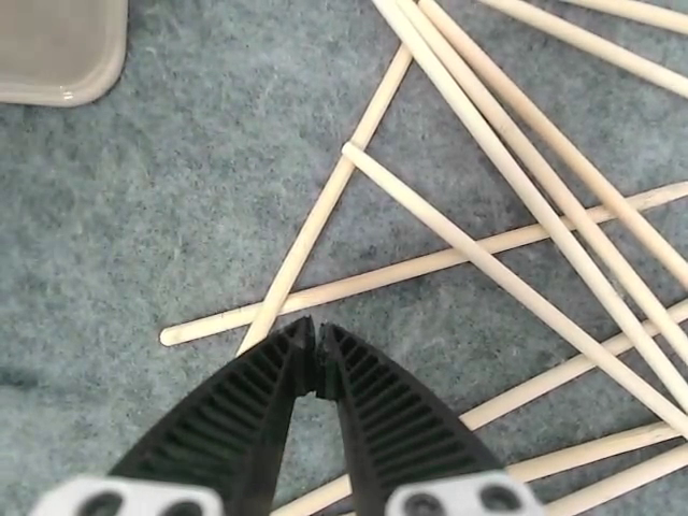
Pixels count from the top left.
camera-to-point (552, 453) distance	15.9 centimetres
point (185, 255) distance from lens	16.0 centimetres
measured depth of point (633, 220)	16.7 centimetres
nearest pick (point (298, 65), point (358, 483))	point (358, 483)
depth to point (405, 304)	16.2 centimetres
range to point (602, 472)	16.0 centimetres
